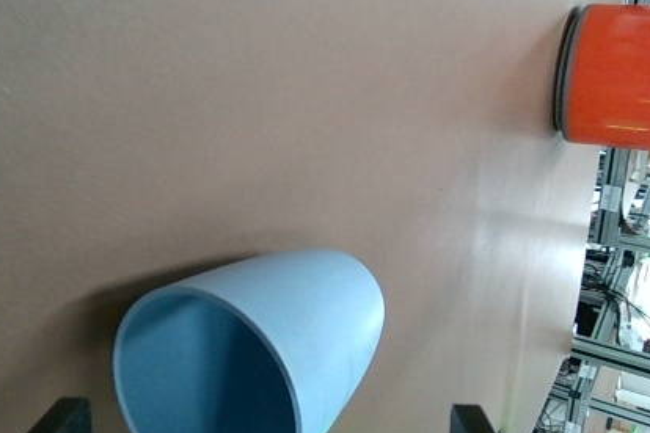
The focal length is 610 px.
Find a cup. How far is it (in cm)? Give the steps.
Pixel: (289, 342)
Opposite edges: (150, 294), (336, 417)
Size in the image = sqrt((336 - 150)^2 + (417 - 294)^2) = 223 px
Real size ≈ 7.5 cm
Depth = focal length * real size / size in the image = 610 * 7.5 / 223 = 20.5 cm
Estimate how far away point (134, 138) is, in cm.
20.9
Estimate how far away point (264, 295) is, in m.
0.197
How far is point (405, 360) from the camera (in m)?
0.475
